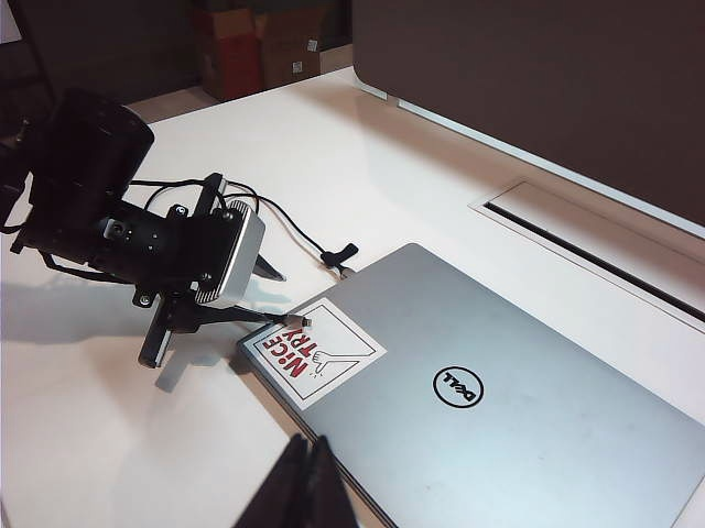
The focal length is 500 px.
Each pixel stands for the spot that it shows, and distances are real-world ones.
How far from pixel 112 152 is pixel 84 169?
0.021m

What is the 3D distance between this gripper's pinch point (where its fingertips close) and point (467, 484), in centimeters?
28.7

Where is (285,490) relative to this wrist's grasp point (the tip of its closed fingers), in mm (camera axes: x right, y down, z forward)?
(-3, 0, -14)

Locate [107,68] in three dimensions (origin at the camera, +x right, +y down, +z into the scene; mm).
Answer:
(-1299, -1001, 2600)

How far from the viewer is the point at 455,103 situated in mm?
774

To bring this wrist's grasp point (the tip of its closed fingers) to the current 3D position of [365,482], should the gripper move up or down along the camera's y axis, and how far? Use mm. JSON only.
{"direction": "down", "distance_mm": 114}

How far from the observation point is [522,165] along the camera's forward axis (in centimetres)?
72.9

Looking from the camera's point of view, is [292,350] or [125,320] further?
[125,320]

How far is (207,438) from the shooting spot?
38.9 cm

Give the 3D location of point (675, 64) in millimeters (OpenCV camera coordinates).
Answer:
(323, -202, 511)

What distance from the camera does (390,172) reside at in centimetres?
71.4

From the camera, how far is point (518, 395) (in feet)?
1.313

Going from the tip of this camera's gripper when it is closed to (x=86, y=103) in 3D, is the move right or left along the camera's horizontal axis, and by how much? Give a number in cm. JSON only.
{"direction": "left", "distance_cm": 16.2}

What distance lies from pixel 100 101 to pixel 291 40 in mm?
2703

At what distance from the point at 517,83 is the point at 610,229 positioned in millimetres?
228

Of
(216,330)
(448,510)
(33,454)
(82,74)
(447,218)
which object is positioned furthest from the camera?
(82,74)

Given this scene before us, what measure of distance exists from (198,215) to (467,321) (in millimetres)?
253

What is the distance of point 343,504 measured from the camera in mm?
77

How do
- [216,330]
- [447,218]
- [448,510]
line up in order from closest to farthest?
[448,510], [216,330], [447,218]

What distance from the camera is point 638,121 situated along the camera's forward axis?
574mm

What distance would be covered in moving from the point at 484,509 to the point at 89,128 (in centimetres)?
34.9

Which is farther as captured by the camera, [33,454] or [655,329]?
[655,329]

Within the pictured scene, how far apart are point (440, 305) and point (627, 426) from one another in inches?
7.06

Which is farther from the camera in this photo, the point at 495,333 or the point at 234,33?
the point at 234,33

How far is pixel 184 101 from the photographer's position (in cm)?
280.5

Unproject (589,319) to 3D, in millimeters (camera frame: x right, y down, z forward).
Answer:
(226, 56, 493)

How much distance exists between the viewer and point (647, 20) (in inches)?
20.12
